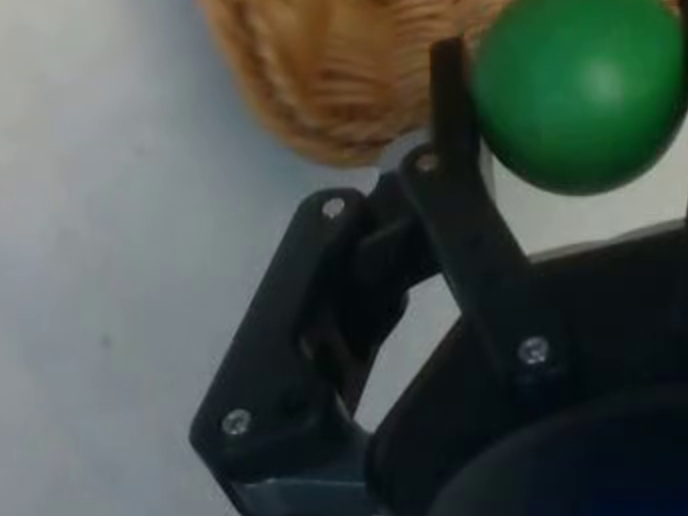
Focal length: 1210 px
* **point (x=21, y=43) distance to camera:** 0.37 metres
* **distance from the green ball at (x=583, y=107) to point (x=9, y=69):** 0.23 metres
